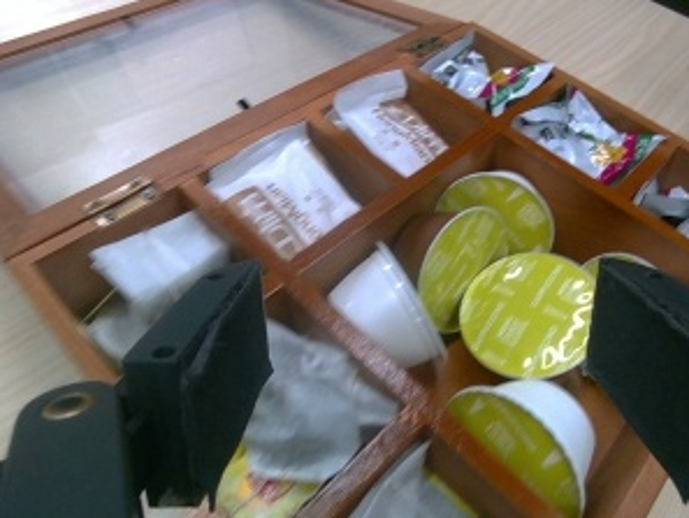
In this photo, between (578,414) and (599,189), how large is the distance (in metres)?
0.10

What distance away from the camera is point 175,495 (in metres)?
0.07

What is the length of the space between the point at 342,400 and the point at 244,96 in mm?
225

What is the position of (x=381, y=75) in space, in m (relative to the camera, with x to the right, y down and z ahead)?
(0.018, -0.089, 0.243)

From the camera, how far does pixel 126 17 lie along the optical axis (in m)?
0.34

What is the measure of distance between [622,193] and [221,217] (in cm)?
16.9

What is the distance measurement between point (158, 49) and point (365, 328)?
0.26 meters

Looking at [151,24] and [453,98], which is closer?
[453,98]

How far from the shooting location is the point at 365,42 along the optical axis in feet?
1.06

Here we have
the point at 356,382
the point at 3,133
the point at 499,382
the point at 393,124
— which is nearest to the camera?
the point at 356,382

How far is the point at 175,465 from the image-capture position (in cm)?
6.9

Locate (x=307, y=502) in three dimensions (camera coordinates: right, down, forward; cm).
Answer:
(-0.9, 6.4, 13.2)

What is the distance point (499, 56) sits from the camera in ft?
0.91

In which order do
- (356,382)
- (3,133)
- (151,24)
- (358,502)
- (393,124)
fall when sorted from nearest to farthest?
(358,502)
(356,382)
(393,124)
(3,133)
(151,24)

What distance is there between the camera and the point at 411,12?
0.30 metres

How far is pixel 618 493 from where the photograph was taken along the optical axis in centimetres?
14.4

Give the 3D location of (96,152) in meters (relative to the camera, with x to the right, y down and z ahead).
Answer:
(-0.129, -0.056, 0.272)

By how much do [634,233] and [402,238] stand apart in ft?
0.33

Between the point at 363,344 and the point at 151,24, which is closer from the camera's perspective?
the point at 363,344

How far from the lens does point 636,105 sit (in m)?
0.34

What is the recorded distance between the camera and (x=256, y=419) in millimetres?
155

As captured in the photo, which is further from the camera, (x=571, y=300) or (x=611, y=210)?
(x=611, y=210)

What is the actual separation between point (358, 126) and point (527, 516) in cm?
16.7
